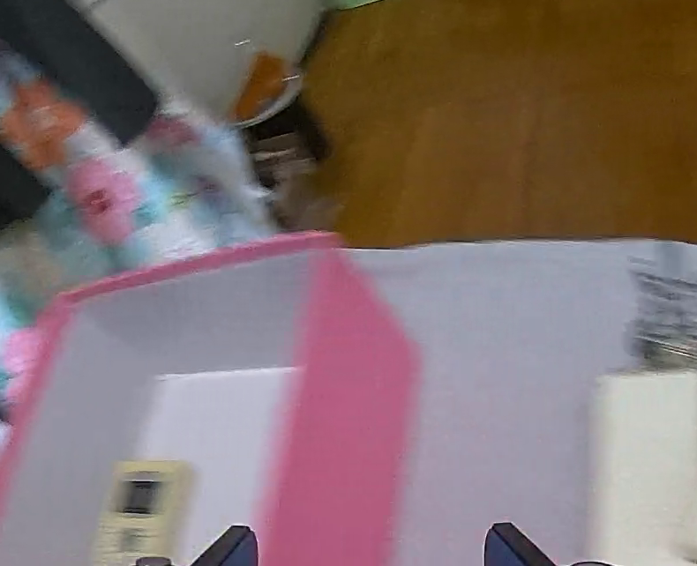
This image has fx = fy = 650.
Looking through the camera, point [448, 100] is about 171.4 centimeters away.
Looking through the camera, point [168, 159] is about 119.7 centimeters away.
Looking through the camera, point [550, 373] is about 32.3 centimeters away.
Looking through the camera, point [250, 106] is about 161.1 centimeters away.
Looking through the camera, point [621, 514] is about 24.9 centimeters away.
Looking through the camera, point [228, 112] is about 161.1 centimeters away.
